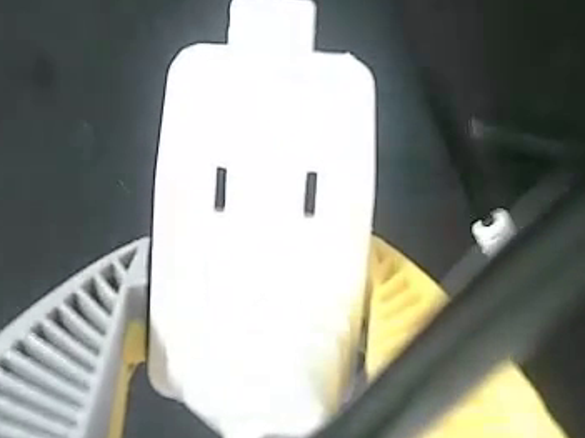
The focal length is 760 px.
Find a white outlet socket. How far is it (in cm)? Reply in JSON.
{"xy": [260, 187], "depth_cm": 11.2}
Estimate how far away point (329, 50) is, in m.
0.26
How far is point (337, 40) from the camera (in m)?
0.26
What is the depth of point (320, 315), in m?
0.11
